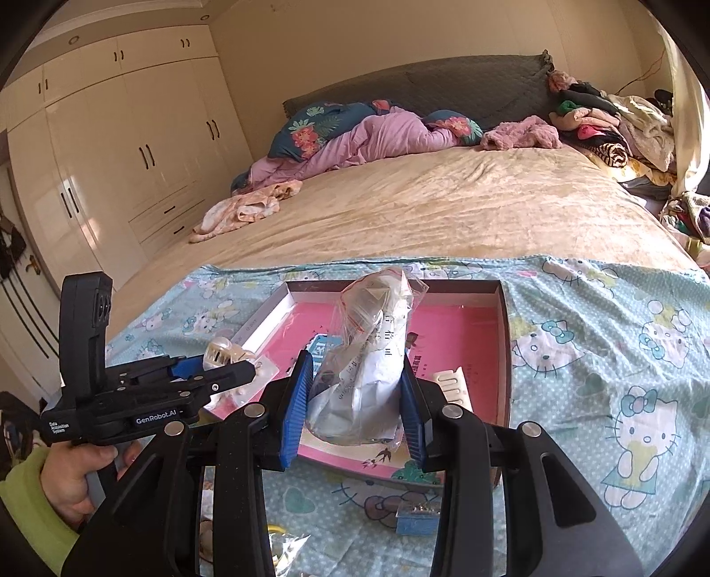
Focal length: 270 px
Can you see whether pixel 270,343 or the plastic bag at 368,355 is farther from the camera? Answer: pixel 270,343
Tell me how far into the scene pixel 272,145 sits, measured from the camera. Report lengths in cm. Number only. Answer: 126.2
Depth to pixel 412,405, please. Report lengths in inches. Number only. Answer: 3.2
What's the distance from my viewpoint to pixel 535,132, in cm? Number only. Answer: 88.6
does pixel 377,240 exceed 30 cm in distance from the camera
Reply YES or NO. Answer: YES.
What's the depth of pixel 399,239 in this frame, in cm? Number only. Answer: 50.7
